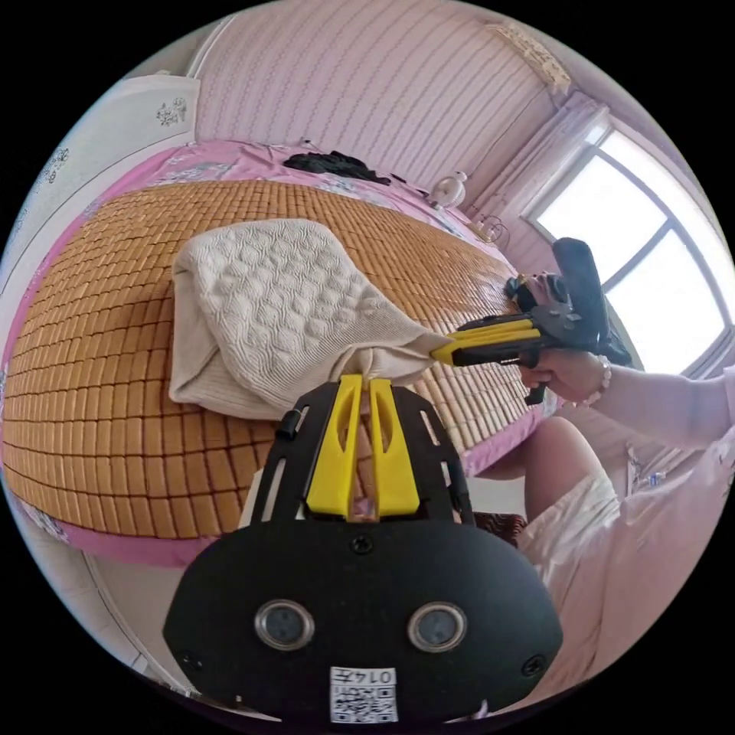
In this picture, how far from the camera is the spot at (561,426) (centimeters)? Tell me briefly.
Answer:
It's about 52.1 centimetres away.
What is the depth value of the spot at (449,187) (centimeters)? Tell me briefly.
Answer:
The depth is 117.0 centimetres.
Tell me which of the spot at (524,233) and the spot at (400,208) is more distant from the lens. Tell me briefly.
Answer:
The spot at (524,233), it's more distant.
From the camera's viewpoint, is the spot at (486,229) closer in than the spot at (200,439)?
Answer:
Nope.
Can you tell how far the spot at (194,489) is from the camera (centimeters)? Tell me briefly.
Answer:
17.0 centimetres from the camera.
